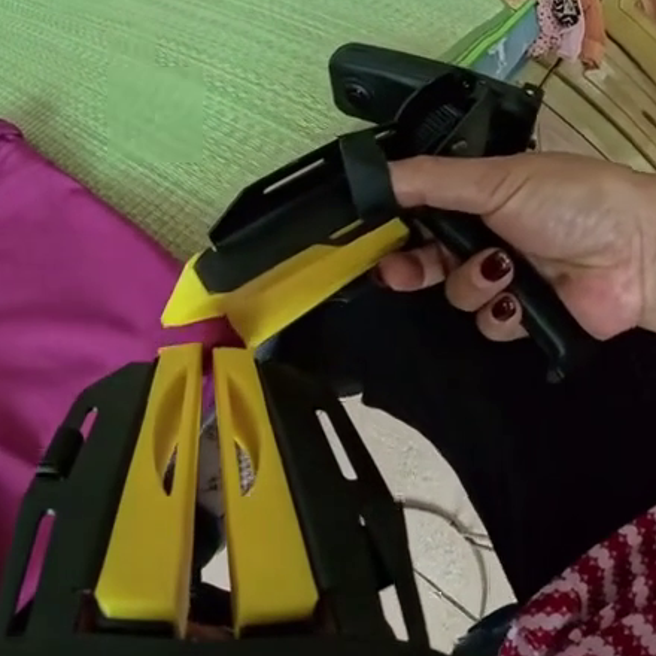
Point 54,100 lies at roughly 395 mm from the camera.
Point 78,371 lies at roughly 267 mm from the camera.
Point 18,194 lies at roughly 316 mm from the camera.
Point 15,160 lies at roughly 328 mm from the camera.
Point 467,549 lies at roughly 1038 mm from the camera.
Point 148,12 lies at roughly 492 mm from the camera.
